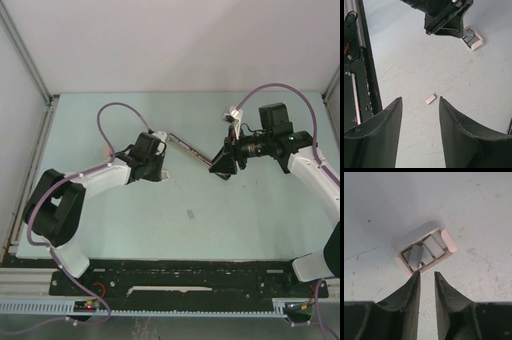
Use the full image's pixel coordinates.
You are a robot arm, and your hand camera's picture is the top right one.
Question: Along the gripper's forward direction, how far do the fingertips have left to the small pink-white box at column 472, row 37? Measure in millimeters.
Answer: ~236 mm.

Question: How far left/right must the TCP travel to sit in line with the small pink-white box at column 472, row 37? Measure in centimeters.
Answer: 12.6 cm to the right.

